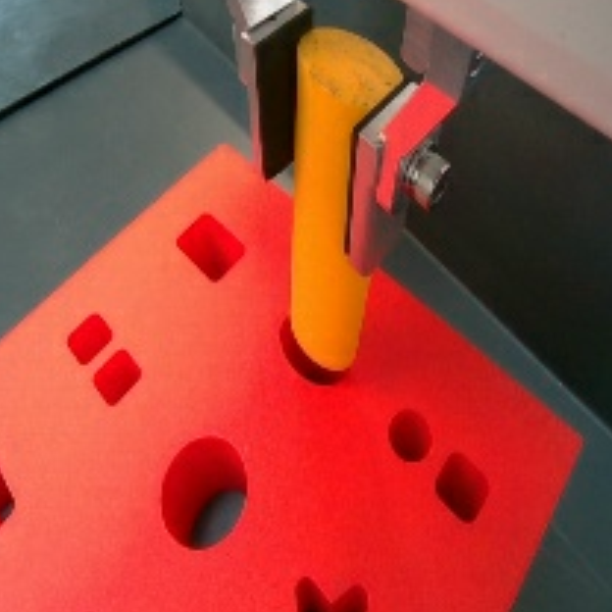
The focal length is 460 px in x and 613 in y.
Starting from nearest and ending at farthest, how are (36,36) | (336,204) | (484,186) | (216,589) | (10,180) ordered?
1. (336,204)
2. (216,589)
3. (484,186)
4. (10,180)
5. (36,36)

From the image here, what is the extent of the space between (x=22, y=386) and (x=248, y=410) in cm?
11.0

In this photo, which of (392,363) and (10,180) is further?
(10,180)

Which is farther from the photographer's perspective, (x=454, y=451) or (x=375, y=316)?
(x=375, y=316)

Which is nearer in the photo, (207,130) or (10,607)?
(10,607)

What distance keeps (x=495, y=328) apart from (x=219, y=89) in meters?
0.272

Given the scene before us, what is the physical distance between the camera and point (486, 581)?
0.560ft

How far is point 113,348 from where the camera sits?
8.79 inches

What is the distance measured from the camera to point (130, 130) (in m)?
0.379

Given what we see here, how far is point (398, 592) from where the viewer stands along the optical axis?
170 millimetres

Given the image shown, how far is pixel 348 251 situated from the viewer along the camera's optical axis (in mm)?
143

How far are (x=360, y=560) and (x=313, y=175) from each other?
0.111 m

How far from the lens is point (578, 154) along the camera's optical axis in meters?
0.218

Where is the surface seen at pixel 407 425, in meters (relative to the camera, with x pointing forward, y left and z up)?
(0.208, -0.046, -0.040)

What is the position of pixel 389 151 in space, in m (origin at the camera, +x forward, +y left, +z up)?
(0.106, -0.020, 0.027)

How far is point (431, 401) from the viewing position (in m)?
0.204

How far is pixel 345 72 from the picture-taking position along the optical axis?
0.123 m

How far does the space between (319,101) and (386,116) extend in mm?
20

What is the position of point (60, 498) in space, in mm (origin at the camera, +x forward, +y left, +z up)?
(192, 103, -60)

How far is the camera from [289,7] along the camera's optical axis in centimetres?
13.0

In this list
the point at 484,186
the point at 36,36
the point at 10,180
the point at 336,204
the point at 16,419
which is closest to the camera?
the point at 336,204

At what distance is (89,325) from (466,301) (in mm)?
217

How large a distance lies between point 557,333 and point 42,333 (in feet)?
0.893
